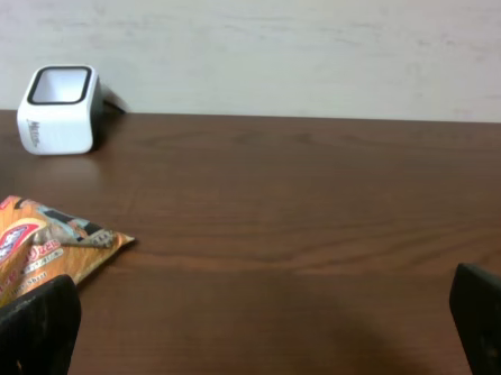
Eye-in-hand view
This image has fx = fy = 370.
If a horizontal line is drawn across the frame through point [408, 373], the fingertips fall above it.
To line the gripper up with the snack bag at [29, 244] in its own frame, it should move 7in left and 4in down.
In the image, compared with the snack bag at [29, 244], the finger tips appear lower.
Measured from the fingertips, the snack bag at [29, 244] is 10in away.
